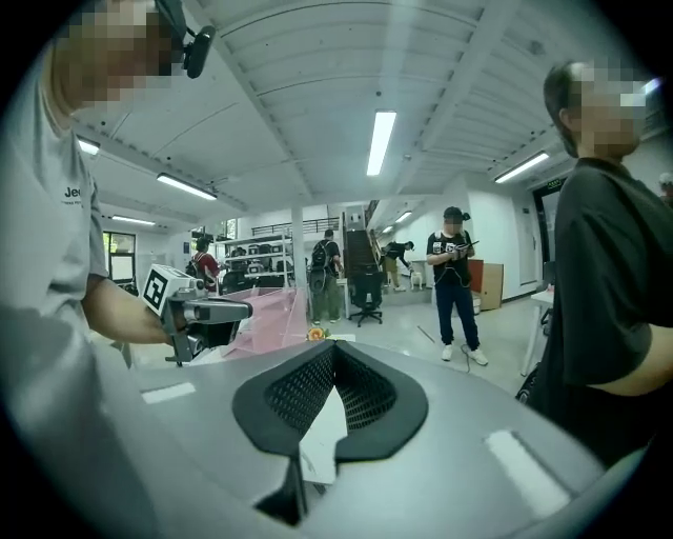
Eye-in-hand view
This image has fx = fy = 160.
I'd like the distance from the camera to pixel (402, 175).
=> 2854mm
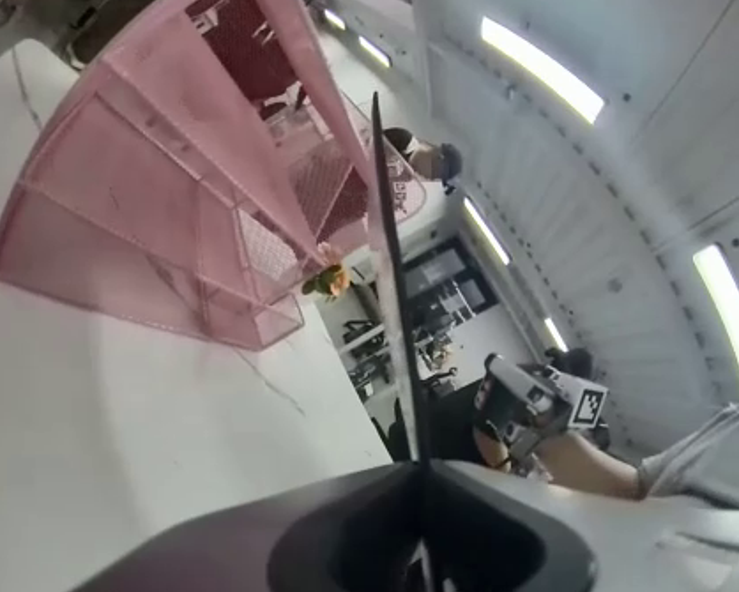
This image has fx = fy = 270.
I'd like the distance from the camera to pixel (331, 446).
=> 396mm
